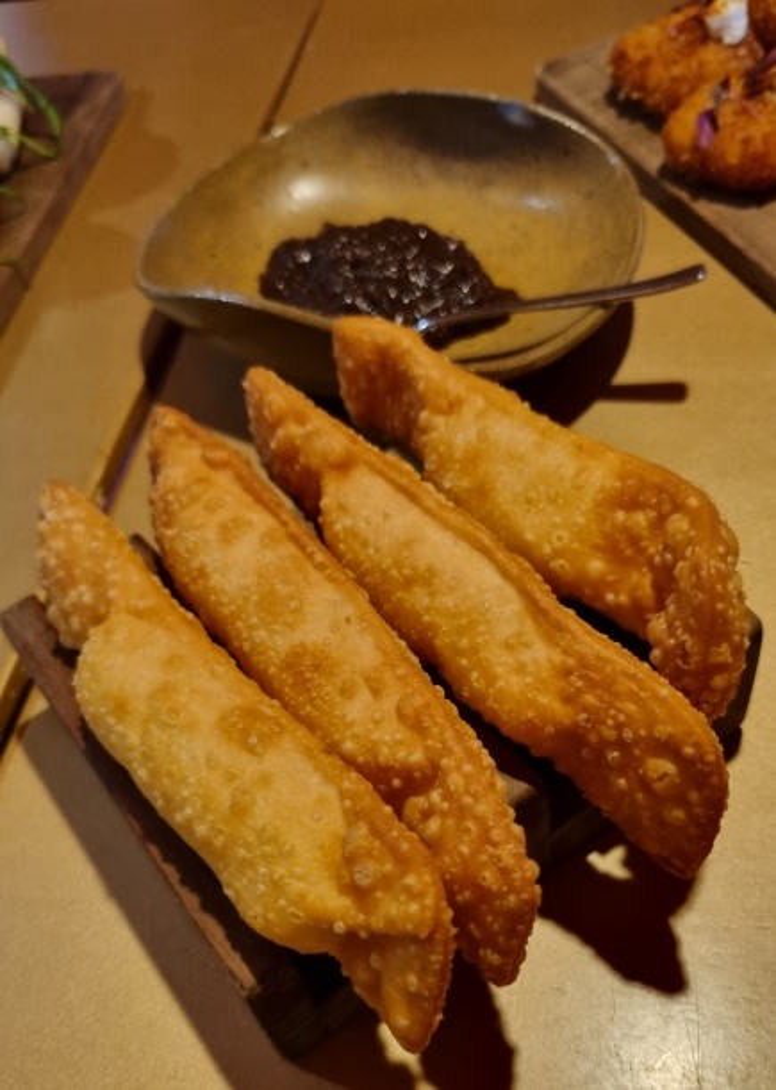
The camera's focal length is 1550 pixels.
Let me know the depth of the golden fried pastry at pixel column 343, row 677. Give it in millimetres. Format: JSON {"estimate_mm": 289}
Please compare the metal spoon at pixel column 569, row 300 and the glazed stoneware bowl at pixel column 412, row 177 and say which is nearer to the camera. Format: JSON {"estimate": "metal spoon"}
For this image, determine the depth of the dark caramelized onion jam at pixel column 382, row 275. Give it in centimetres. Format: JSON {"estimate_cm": 39.1}
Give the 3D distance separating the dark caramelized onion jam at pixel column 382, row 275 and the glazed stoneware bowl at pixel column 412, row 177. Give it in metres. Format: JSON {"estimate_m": 0.059}
